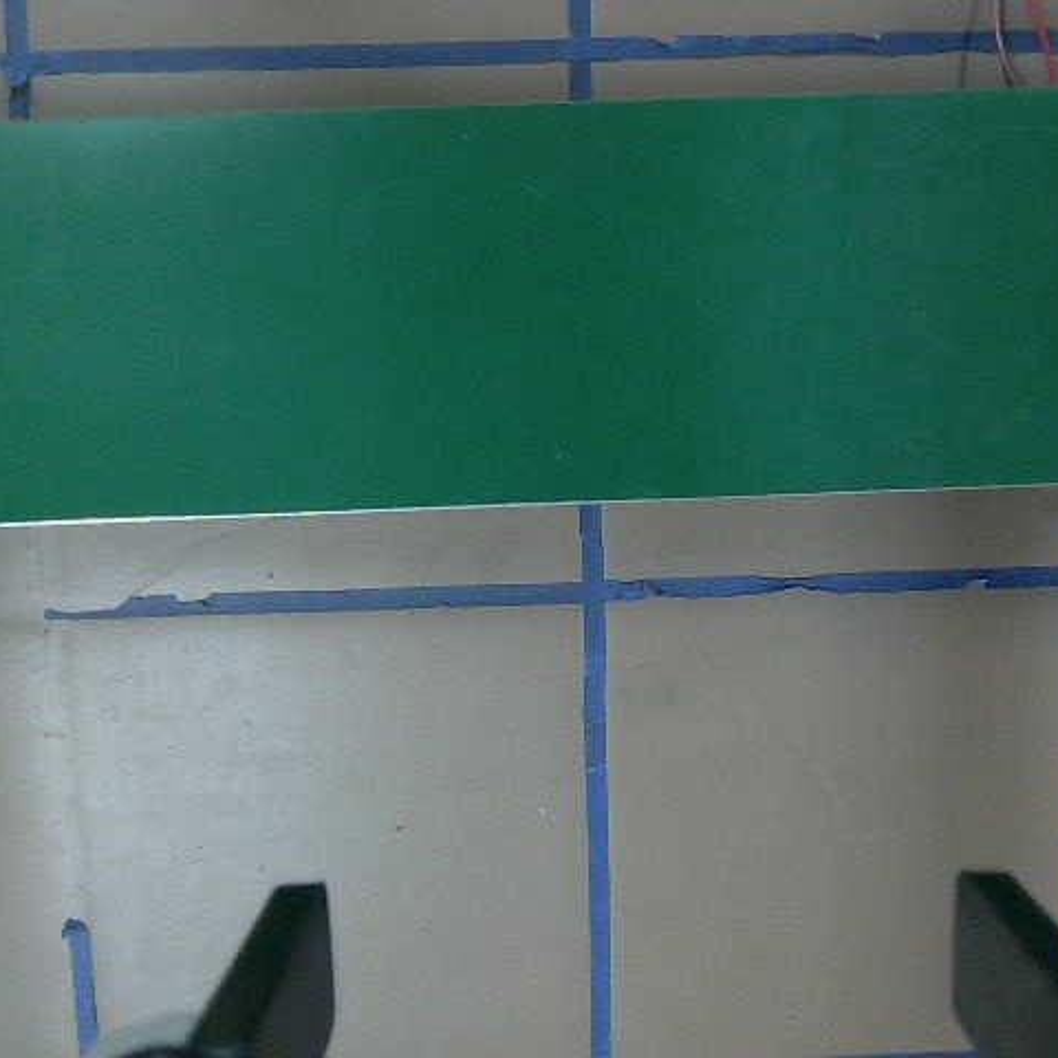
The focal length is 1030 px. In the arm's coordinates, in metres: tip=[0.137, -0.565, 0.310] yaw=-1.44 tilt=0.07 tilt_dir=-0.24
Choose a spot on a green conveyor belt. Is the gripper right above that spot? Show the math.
Green conveyor belt: at (347, 309)
Where the gripper would land: (572, 621)
Error right in the picture: about -0.086 m
Error up in the picture: about 0.131 m
Picture right, in the arm's axes = (cos(yaw), sin(yaw)) = (cos(-1.44), sin(-1.44)) = (0.130, -0.991)
Picture up, in the arm's axes = (-sin(yaw), cos(yaw)) = (0.991, 0.130)
Move = error right * picture right + error up * picture up = -0.086 * (0.130, -0.991) + 0.131 * (0.991, 0.130) = (0.119, 0.102) m
New position = tip + move = (0.137, -0.565) + (0.119, 0.102) = (0.256, -0.463) m
Length of the move = sqrt(0.119^2 + 0.102^2) = 0.157 m
Lined up (within 0.02 m)? 0.157 >= 0.02, so no
